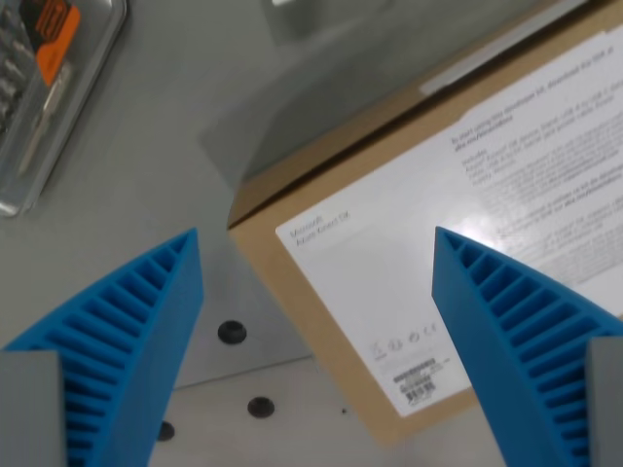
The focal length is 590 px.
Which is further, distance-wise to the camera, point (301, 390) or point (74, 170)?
point (301, 390)

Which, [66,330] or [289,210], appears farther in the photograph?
[289,210]

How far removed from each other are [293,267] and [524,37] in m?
0.141

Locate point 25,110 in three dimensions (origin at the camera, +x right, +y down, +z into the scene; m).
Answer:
(-0.140, -0.063, 0.288)

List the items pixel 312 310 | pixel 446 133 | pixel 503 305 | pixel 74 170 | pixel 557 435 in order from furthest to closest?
pixel 74 170
pixel 312 310
pixel 446 133
pixel 503 305
pixel 557 435

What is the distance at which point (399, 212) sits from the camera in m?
0.270

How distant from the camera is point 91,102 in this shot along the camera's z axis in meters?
0.308

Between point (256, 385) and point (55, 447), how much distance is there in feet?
1.023

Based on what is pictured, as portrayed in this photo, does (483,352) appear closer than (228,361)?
Yes

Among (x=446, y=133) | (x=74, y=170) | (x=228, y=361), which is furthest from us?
(x=228, y=361)

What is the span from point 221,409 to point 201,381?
25 millimetres

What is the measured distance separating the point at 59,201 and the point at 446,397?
23.7 cm

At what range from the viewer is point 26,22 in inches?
10.58

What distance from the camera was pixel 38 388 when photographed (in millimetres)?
87

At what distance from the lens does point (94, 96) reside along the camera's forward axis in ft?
1.007

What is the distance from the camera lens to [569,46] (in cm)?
24.1

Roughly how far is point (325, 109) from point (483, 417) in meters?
0.237

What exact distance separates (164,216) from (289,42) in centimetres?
11.9

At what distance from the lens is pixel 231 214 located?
0.938 feet

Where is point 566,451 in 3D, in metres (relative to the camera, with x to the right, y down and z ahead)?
(0.038, 0.032, 0.090)

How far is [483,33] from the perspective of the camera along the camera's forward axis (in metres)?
0.296

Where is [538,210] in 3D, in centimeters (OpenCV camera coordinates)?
(10.2, -1.3, 27.0)

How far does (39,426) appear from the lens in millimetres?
84
